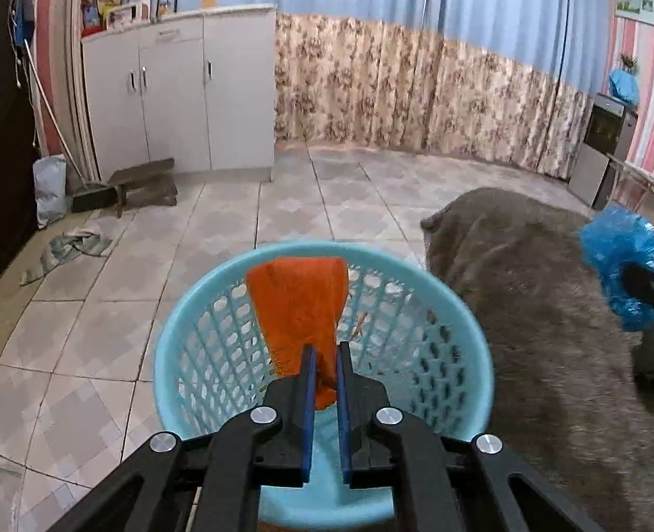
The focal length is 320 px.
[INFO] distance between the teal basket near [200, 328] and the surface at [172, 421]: 10.5 cm
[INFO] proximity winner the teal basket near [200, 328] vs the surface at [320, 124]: the teal basket near [200, 328]
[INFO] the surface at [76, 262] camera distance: 102.3 cm
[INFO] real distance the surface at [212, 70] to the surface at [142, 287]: 102.1 cm
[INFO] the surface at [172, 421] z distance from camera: 16.3 cm
